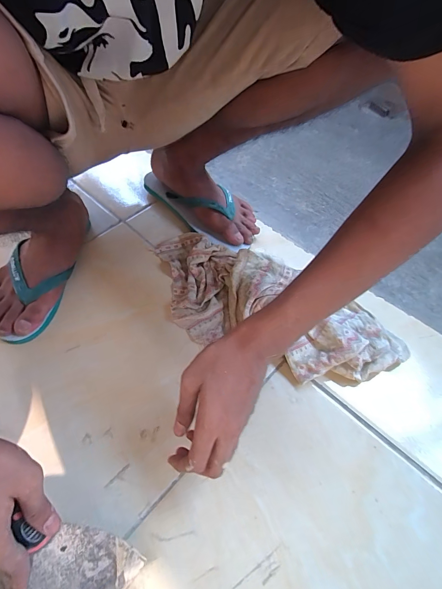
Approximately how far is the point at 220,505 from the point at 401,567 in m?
0.20

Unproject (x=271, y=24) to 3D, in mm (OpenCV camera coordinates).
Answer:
(44, -238, 269)

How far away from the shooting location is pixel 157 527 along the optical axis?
34.1 centimetres

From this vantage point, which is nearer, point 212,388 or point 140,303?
point 212,388

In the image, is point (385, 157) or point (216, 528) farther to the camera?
point (385, 157)

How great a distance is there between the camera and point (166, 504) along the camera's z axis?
0.35m

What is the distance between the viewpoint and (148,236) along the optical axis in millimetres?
576

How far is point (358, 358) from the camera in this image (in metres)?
0.42

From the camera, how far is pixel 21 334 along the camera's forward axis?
441 millimetres

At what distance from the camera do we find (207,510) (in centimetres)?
35.0

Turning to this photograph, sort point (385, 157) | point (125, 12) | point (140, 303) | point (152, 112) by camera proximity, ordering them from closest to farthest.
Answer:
point (125, 12), point (152, 112), point (140, 303), point (385, 157)

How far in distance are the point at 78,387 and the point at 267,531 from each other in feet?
0.96

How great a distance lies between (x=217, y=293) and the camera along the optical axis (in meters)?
0.50

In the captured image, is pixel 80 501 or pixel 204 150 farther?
pixel 204 150

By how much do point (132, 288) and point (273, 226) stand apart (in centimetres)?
29.4

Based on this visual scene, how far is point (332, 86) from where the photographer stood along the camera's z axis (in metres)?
0.31

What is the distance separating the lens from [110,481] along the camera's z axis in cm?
36.5

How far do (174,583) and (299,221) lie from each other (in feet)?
1.90

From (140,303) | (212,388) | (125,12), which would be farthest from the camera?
(140,303)

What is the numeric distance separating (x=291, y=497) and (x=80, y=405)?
0.29 metres

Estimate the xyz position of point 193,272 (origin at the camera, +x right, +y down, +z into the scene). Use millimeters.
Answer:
(-46, -38, 522)

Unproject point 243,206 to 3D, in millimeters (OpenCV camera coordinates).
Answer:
(44, -173, 600)

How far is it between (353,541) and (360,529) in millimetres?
14
